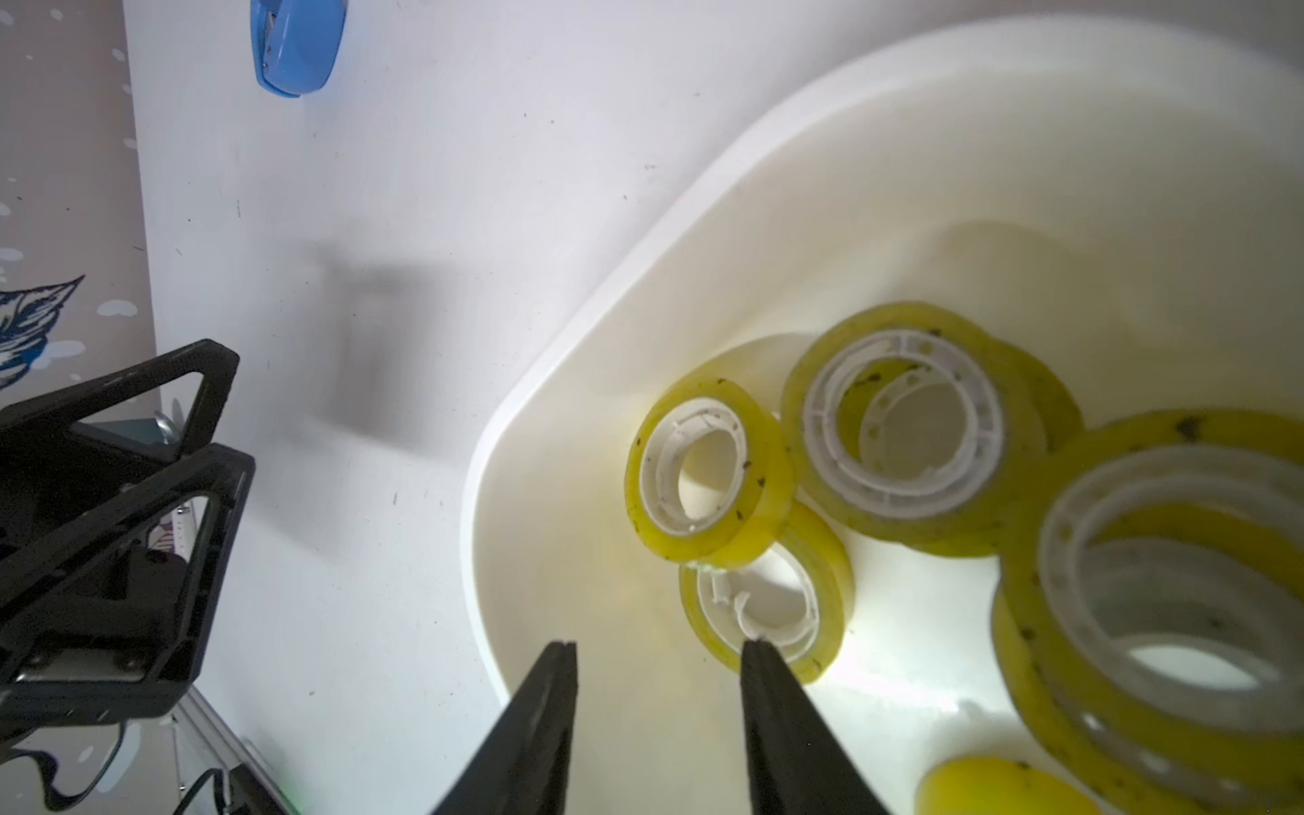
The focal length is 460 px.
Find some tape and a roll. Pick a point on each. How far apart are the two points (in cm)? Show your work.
Tape: at (727, 538), depth ≈ 11.2 cm
Roll: at (934, 507), depth ≈ 9.1 cm
Gap in the image plane ≈ 4.0 cm
Depth gap = 11.2 - 9.1 = 2.1 cm
Distance = sqrt(gap in the image plane^2 + depth gap^2) = sqrt(4.0^2 + 2.1^2) = 4.5 cm
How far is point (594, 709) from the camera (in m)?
0.125
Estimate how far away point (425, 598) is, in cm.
25.3
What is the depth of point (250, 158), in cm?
31.9
